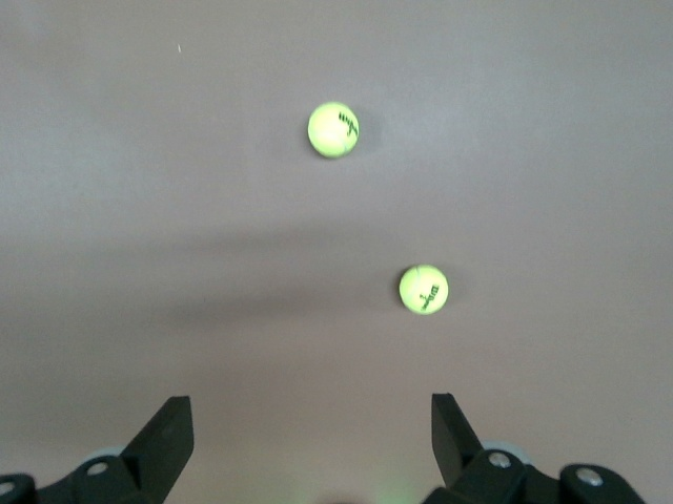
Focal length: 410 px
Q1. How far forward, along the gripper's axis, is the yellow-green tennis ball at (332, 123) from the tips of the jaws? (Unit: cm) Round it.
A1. 38 centimetres

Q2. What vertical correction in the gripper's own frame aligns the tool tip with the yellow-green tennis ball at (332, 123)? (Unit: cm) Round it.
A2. up 18 centimetres

